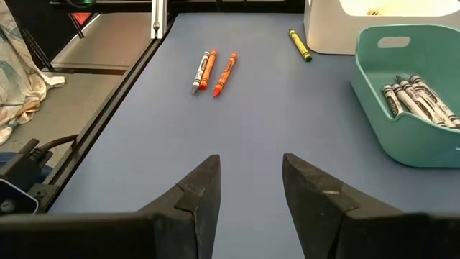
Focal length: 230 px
Input: To slide the teal tray @ (420, 144) toward the centre of the photo, which side of it should you push on, right or left?
Output: Right
Input: A stop to keep the yellow crayon @ (305, 54) from being dragged toward the gripper should go on which side of the yellow crayon @ (305, 54), left or right, in the camera's view?
Output: Left
